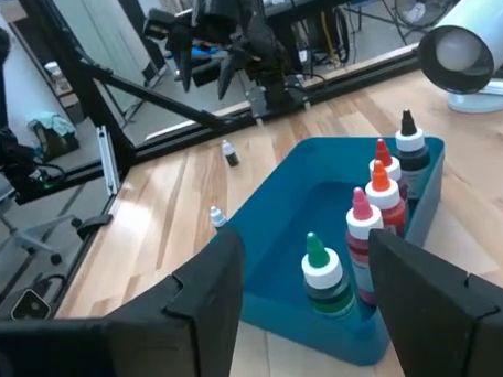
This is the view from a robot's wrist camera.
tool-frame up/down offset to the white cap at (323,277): Down 9.5 centimeters.
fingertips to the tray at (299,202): 37.7 centimeters.
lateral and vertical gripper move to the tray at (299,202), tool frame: Right 2.4 centimeters, down 14.2 centimeters.
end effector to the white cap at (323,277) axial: 11.4 centimeters.
